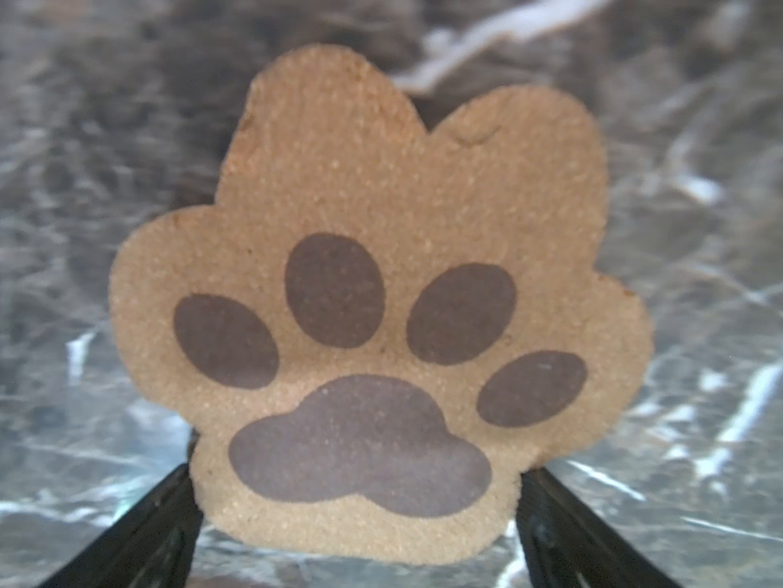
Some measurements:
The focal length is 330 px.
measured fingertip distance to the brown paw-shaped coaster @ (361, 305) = 5.5 centimetres
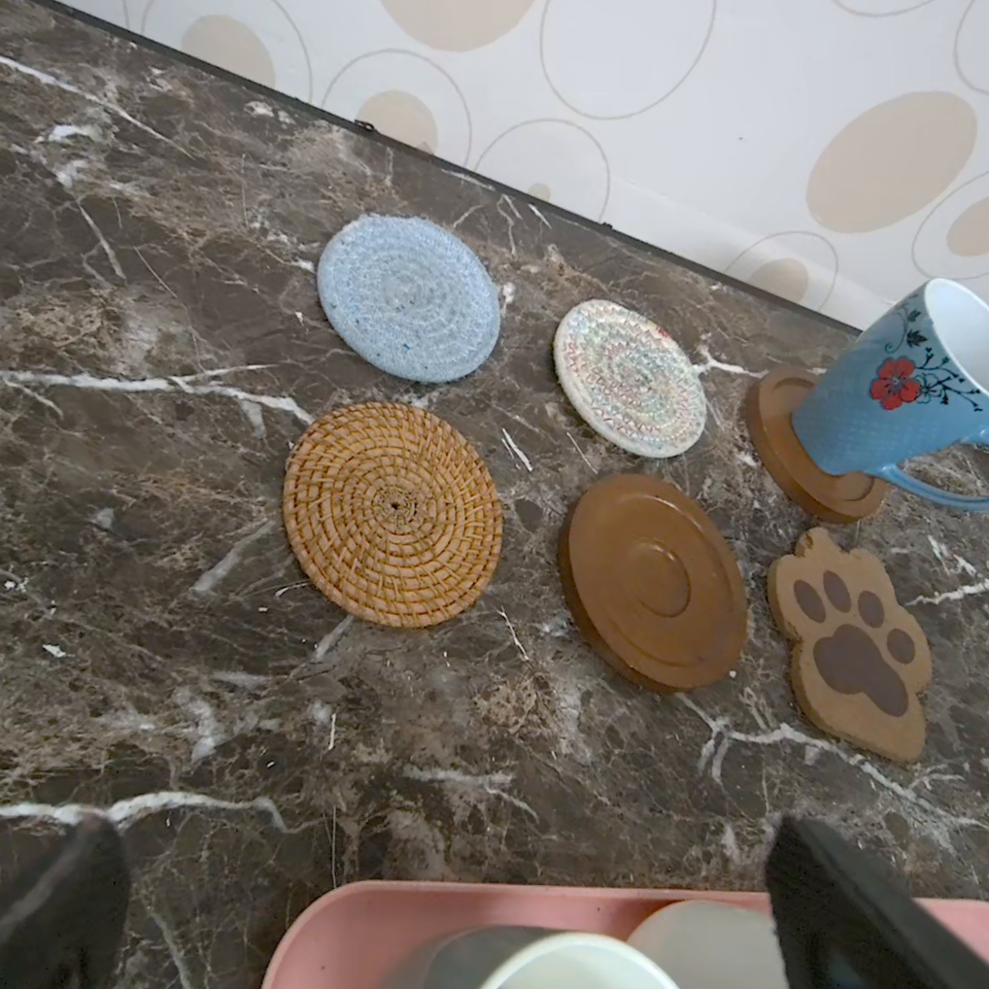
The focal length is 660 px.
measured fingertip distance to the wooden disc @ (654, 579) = 27.0 centimetres
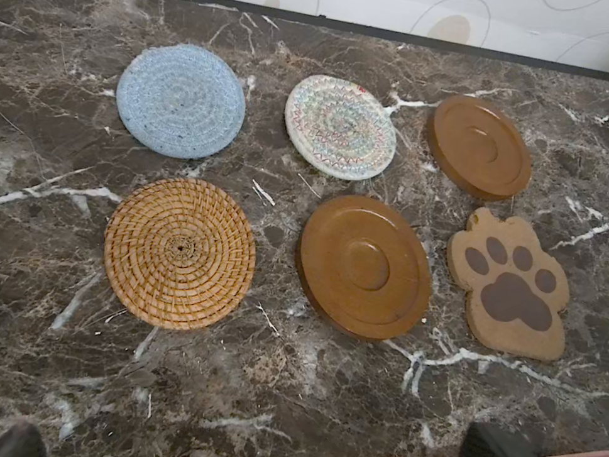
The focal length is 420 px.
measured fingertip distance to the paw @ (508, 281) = 34.5 centimetres
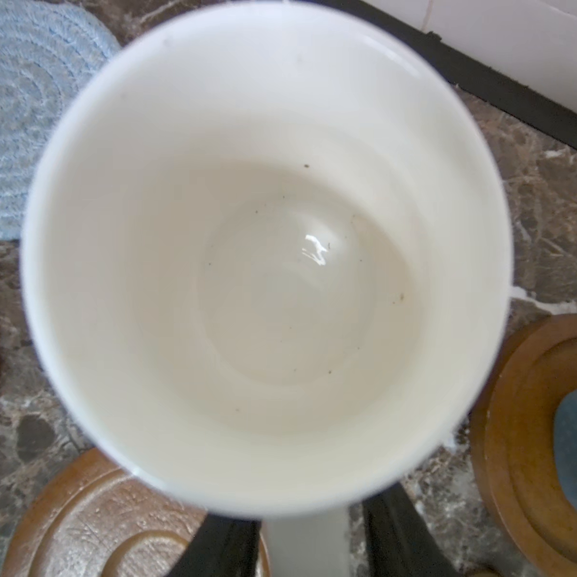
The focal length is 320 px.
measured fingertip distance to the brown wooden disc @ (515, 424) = 9.8 centimetres
